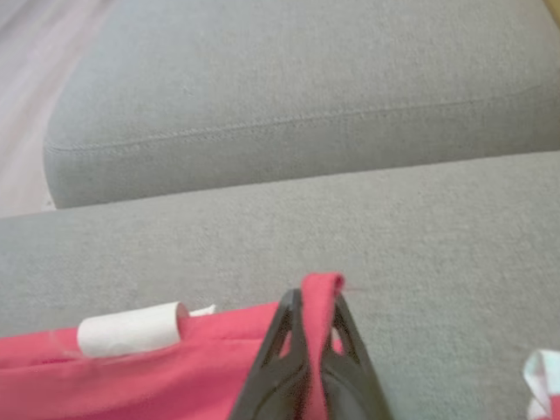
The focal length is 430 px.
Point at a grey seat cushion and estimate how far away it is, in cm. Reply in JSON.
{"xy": [324, 45], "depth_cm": 40.2}
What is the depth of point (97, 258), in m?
0.270
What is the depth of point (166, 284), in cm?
24.2
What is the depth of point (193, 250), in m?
0.260
